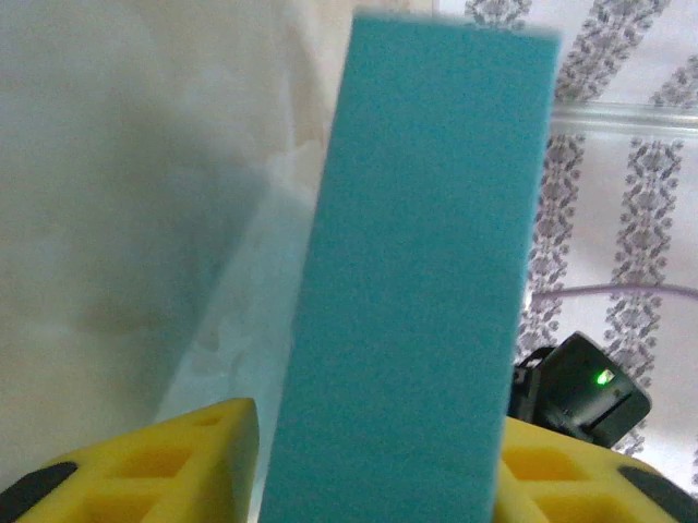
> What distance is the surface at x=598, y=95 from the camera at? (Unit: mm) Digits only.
621
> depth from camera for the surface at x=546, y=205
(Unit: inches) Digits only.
26.5
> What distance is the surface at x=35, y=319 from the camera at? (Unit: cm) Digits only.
6.2
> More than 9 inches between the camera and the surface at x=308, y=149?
Nope
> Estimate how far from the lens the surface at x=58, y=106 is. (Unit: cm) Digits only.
6.1
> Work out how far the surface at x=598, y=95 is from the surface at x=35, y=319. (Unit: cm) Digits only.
74.5
